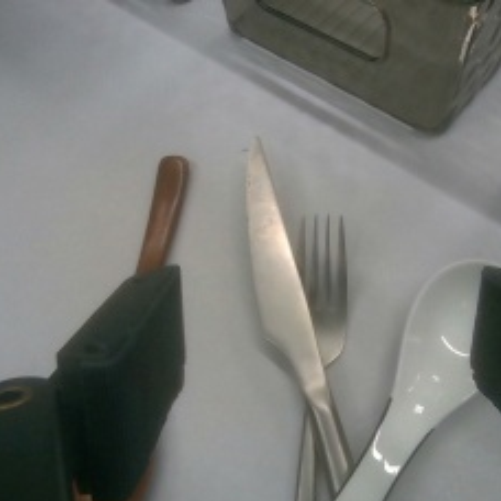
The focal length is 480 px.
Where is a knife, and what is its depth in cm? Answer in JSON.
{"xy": [277, 282], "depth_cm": 20.1}
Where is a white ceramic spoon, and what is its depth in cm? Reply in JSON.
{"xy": [431, 390], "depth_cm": 17.8}
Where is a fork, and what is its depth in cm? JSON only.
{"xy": [321, 269], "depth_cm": 21.7}
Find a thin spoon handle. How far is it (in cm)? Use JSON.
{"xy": [174, 163], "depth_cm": 24.3}
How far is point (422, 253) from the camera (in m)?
0.216
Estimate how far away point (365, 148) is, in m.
0.245
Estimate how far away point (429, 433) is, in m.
0.172
